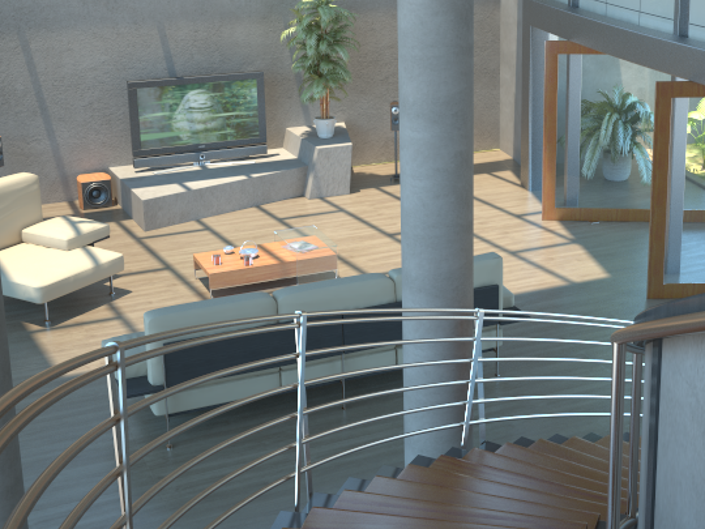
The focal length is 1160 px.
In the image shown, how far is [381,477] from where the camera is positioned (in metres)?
4.98

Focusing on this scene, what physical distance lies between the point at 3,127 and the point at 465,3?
8.90 metres

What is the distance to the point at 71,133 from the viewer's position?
1356 cm

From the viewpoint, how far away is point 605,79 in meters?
11.9

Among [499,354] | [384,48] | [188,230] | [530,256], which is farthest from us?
[384,48]

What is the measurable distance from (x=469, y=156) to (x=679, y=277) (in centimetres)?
496

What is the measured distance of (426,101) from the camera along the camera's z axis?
567 cm

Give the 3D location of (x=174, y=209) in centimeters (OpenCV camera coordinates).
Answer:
(-191, -60, 1273)

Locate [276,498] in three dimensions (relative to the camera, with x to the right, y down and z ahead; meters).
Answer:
(-0.46, 1.43, 7.35)

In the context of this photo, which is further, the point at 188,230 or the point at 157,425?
the point at 188,230

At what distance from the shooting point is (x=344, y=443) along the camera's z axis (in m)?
7.97

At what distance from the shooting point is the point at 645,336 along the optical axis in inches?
105

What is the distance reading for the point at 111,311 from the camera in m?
10.4

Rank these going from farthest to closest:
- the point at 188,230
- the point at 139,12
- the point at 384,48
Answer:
the point at 384,48, the point at 139,12, the point at 188,230

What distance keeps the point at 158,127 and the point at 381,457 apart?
683 cm

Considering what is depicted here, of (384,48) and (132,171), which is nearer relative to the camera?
(132,171)

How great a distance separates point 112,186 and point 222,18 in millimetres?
2337

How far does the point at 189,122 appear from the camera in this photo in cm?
1359

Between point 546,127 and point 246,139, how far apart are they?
3.73 metres

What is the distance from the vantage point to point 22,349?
971 cm

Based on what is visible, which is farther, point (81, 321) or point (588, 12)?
point (588, 12)

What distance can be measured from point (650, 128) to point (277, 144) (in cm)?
477

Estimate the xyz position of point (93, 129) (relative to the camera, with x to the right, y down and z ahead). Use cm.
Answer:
(-297, -156, 1363)
